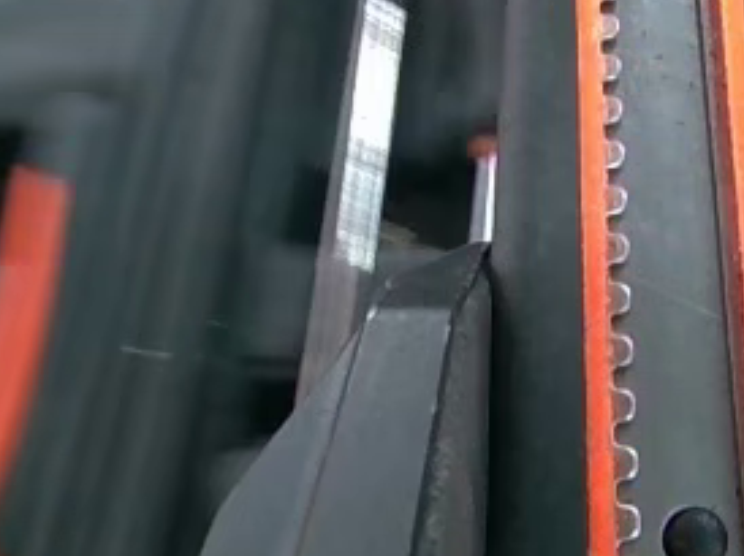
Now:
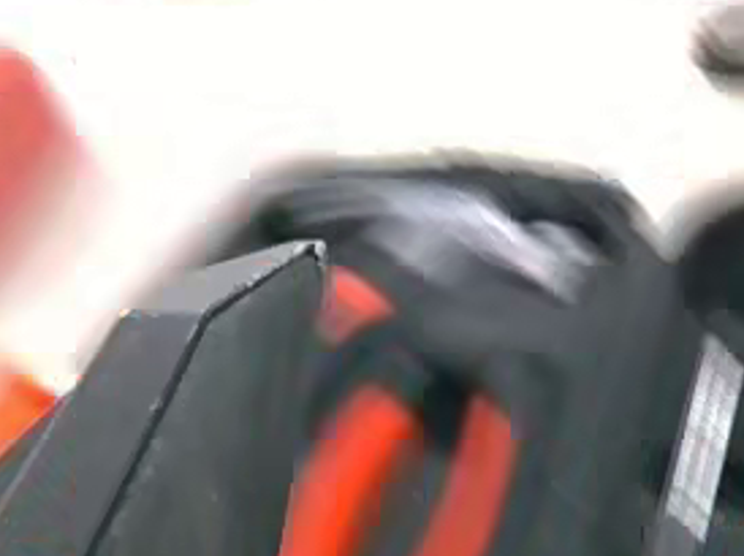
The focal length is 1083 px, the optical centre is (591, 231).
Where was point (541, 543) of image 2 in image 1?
[116, 371]
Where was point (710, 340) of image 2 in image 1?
out of view
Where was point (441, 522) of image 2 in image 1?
out of view
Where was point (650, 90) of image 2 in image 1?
out of view
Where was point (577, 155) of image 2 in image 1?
out of view
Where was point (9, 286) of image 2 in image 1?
out of view
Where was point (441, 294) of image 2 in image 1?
out of view
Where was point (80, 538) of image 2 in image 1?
on the gripper
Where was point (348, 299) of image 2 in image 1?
out of view
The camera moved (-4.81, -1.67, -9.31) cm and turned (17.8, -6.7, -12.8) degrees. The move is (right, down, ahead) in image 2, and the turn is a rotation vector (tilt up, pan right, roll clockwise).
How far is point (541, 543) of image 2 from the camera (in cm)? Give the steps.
Match in image 1: (116, 371)
Lens distortion: small
Without the rotation = (116, 371) rotated by (-17.8, 6.7, 12.8) degrees = (173, 618)
Parallax in x = 173 − 541 = -368 px
Pixels from centre = 173 − 591 = -418 px
Depth = (focal length × move right − pixels from centre × move ahead) ÷ parallax = (1083 × (-4.81) − (-418) × (-9.31)) ÷ (-368) = (-5209.23 − 3891.58) ÷ (-368) = -9100.81 ÷ (-368) = 24.7 cm
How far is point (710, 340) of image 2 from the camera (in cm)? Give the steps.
Match in image 1: out of view, so can't triangulate
Estimated depth ≈ 30.0 cm
